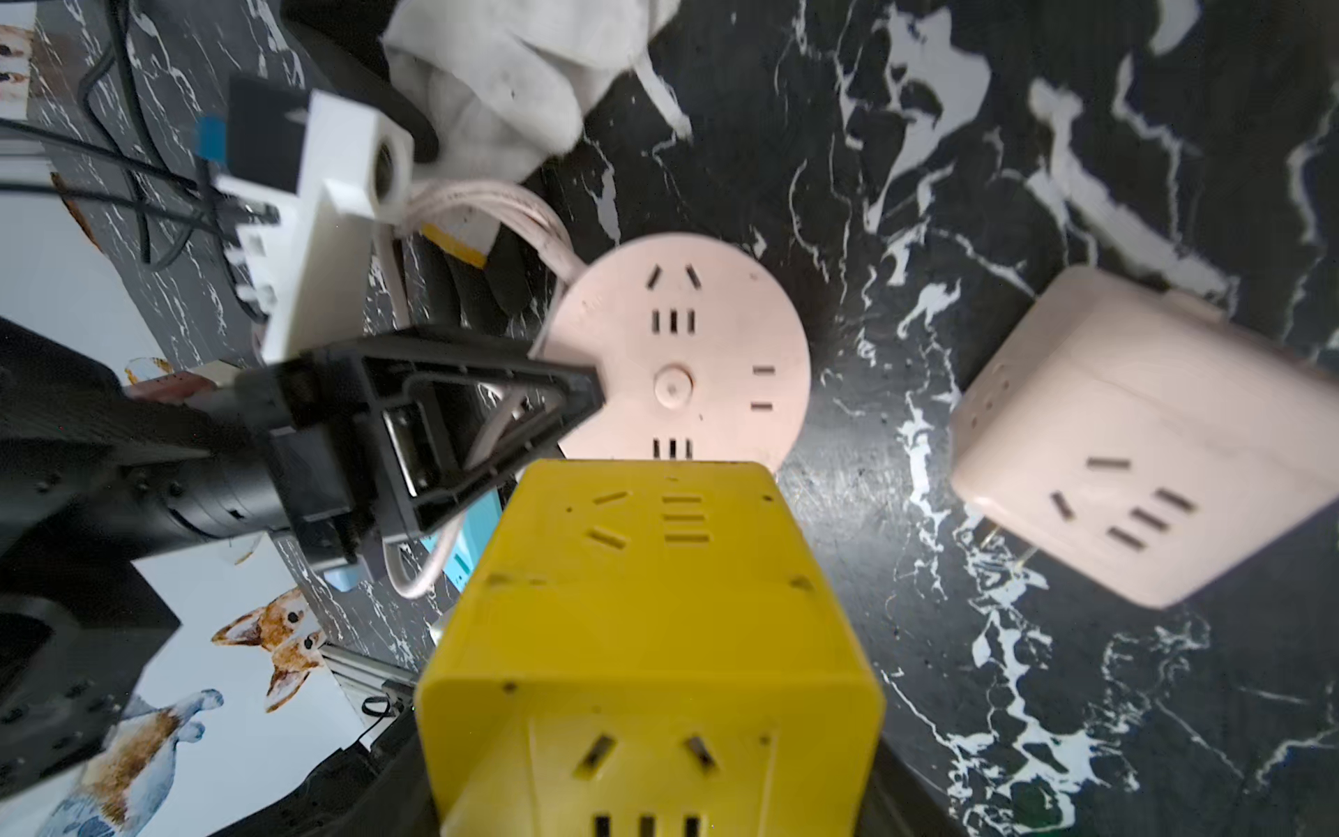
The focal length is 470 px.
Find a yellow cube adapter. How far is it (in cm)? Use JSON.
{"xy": [671, 573], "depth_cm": 7.5}
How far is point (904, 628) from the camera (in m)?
0.219
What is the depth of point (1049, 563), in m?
0.178
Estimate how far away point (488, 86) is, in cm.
19.3
